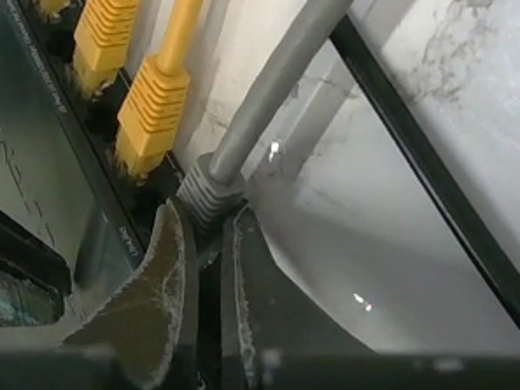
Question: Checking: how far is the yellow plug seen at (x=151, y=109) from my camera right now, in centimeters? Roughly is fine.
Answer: Estimated at 15 centimeters.

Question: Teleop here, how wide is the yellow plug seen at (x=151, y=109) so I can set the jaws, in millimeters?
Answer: Around 15 millimeters, I'd say.

